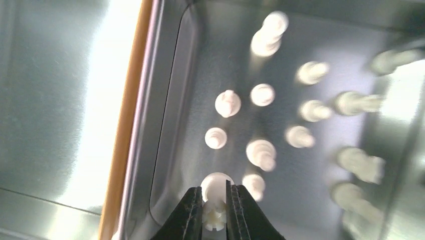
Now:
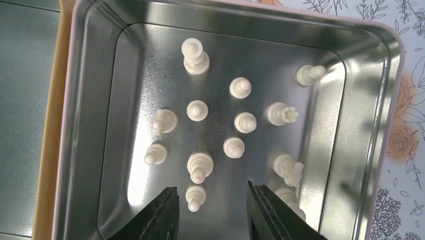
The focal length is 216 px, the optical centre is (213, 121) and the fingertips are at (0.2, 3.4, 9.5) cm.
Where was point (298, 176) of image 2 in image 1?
[380, 172]
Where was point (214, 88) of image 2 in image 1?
[281, 72]
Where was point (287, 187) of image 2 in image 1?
[356, 183]
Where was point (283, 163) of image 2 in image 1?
[354, 157]
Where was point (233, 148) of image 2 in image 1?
[302, 137]
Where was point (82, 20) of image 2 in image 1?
out of view
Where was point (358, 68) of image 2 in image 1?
out of view
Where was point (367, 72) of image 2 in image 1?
out of view
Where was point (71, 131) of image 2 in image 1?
[142, 110]
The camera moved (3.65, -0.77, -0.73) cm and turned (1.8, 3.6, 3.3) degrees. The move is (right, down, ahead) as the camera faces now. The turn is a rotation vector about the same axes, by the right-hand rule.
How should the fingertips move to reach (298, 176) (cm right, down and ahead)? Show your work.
Match in image 1: (380, 172)
Lens distortion: small
Corrected for the turn = (380, 172) rotated by (-1.8, -3.6, -3.3) degrees = (363, 168)
Shift in x = 363 − 298 = 65 px
Pixels from centre = 363 − 213 = 150 px
Depth = (focal length × move right − pixels from centre × move ahead) / shift = (216 × 3.65 − 150 × (-0.73)) / 65 = (788.4 − (-109.5)) / 65 = 897.9 / 65 = 13.8 cm
Right of the camera = (x − centre x) × depth / focal length = (298 − 213) × 13.8 / 216 = 5.4 cm
Down from the camera = (y − centre y) × depth / focal length = (176 − 121) × 13.8 / 216 = 3.5 cm
From the fingertips = (right, down, depth) − fingertips = (5.4, 3.5, 13.8) − (0.2, 3.4, 9.5) = (5.2, 0.1, 4.3) cm
Between the fingers? no
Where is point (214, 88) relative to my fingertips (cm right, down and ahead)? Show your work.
Match in image 1: (281, 72)
Lens distortion: small
Corrected for the turn = (281, 72) rotated by (-1.8, -3.6, -3.3) degrees = (263, 77)
Shift in x = 263 − 214 = 49 px
Pixels from centre = 263 − 213 = 50 px
Depth = (focal length × move right − pixels from centre × move ahead) / shift = (216 × 3.65 − 50 × (-0.73)) / 49 = (788.4 − (-36.5)) / 49 = 824.9 / 49 = 16.8 cm
Right of the camera = (x − centre x) × depth / focal length = (214 − 213) × 16.8 / 216 = 0.1 cm
Down from the camera = (y − centre y) × depth / focal length = (88 − 121) × 16.8 / 216 = -2.6 cm
From the fingertips = (right, down, depth) − fingertips = (0.1, -2.6, 16.8) − (0.2, 3.4, 9.5) = (-0.1, -6.0, 7.3) cm
Between the fingers? no
